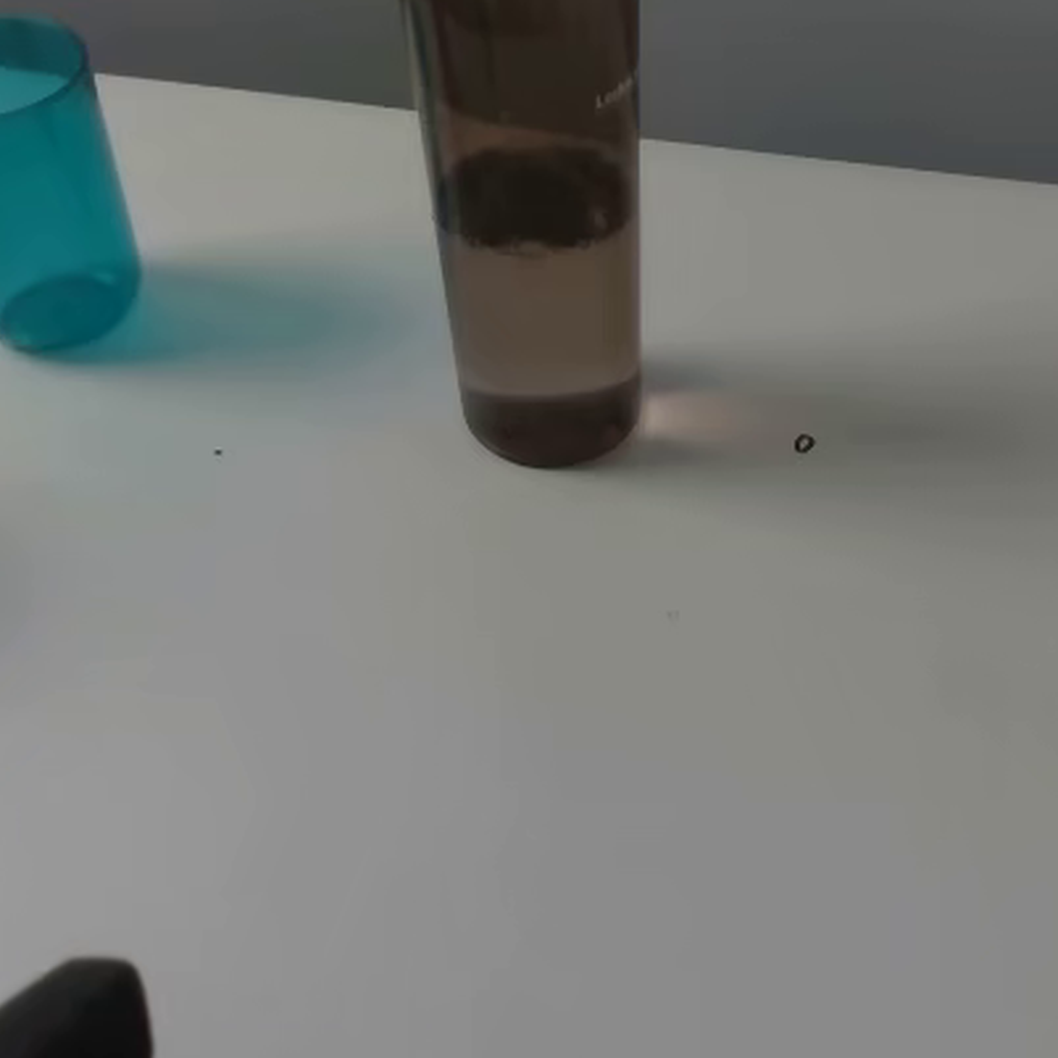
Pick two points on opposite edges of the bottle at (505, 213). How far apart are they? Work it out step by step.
Physical size ≈ 5.9 cm
Edge pixels: (434, 214), (637, 213)
Size in pixels = sqrt((637 - 434)^2 + (214 - 213)^2) = 203 px
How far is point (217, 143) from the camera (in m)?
0.66
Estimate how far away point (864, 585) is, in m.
0.51
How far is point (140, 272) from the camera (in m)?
0.59
